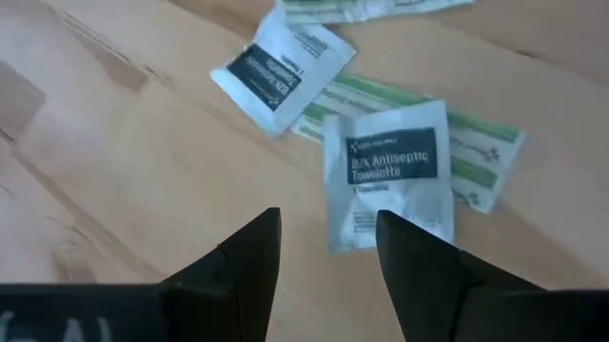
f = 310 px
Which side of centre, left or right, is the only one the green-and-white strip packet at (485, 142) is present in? Right.
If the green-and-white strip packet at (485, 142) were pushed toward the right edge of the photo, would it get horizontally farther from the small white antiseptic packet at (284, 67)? Yes.
